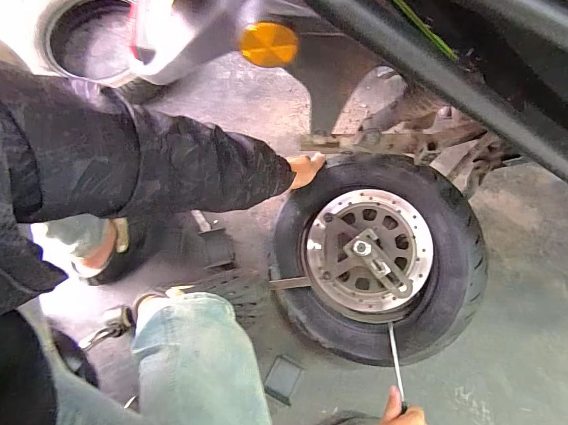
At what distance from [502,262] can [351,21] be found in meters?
0.759

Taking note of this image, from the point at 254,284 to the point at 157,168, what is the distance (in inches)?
15.07

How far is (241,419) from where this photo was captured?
0.408 meters

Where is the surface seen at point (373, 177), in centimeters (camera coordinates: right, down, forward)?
(16.0, -6.2, 60.2)

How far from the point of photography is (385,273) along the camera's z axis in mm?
555

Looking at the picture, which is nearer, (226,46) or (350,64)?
(226,46)

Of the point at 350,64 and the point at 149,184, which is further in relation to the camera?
the point at 350,64

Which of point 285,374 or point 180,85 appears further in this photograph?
point 180,85

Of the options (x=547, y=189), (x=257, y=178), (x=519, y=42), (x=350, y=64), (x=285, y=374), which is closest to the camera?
(x=519, y=42)

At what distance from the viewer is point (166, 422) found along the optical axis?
0.386 m

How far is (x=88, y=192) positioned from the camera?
12.00 inches

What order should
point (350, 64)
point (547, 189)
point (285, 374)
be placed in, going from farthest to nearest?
1. point (547, 189)
2. point (285, 374)
3. point (350, 64)

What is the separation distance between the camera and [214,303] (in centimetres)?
63.0

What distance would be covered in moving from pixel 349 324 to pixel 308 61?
0.465 m

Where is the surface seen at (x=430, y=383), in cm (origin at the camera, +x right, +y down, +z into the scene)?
(31.0, 36.2, 71.3)

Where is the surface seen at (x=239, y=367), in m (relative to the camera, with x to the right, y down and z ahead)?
(-0.067, 0.237, 0.512)

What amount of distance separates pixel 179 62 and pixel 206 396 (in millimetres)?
420

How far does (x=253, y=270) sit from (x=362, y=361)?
0.271 m

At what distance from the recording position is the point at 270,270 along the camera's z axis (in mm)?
719

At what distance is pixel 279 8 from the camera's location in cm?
29.5

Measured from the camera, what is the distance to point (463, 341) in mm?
733

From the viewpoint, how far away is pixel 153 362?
0.519 metres

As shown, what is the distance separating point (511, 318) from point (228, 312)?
615mm
